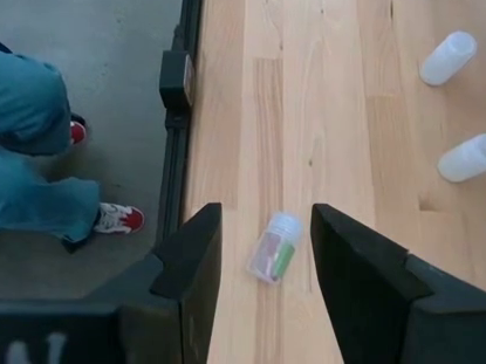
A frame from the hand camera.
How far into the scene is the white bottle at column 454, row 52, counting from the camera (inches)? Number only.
15.2
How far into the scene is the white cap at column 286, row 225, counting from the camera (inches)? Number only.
13.8
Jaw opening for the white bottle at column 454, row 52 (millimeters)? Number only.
34
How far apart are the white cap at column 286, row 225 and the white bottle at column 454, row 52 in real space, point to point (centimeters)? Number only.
24.8
